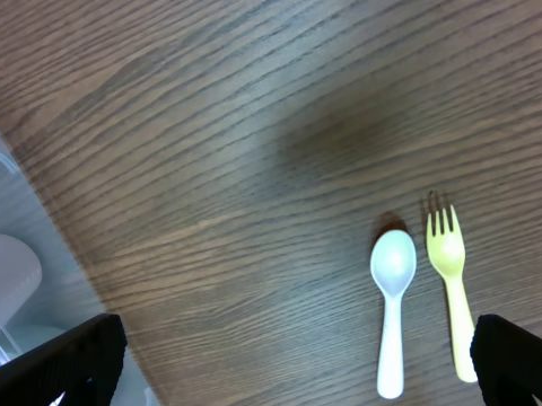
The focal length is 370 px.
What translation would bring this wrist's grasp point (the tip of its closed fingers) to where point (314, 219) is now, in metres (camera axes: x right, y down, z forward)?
(0.026, -0.023, 0.170)

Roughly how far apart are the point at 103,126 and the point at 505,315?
1.081 ft

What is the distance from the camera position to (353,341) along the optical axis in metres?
0.297

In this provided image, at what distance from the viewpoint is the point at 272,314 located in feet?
0.975

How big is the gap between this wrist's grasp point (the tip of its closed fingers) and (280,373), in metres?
0.251

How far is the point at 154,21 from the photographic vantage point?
23.4cm

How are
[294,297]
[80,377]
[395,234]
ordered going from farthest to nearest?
[294,297]
[395,234]
[80,377]

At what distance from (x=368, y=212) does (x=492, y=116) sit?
0.101 metres

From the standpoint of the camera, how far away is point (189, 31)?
0.233 meters

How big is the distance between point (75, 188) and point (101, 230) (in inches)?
1.44

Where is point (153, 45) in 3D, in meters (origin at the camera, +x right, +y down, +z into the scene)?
(-0.075, -0.101, 0.239)

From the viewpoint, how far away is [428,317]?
28.0 centimetres

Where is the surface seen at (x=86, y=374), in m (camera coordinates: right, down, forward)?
(-0.041, 0.038, 0.083)

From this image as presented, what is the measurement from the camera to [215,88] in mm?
243

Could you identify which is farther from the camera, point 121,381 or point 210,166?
point 121,381

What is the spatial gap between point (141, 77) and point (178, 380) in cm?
25.9

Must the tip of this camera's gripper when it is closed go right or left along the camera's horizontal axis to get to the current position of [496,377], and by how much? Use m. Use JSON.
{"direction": "right", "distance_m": 0.047}

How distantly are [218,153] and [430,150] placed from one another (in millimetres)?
144

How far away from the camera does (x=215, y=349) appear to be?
317mm

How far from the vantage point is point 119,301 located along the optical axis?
12.28 inches

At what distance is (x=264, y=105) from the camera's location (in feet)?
0.794

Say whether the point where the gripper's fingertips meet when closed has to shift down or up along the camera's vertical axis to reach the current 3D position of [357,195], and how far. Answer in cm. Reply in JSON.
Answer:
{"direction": "up", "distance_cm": 4.0}

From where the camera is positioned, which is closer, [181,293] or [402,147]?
[402,147]

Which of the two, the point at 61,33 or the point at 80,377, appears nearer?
the point at 80,377

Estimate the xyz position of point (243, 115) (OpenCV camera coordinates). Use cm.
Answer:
(-1.8, -5.8, 24.6)

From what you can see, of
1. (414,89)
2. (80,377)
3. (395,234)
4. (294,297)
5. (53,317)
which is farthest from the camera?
(53,317)

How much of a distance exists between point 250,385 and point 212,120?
232 millimetres
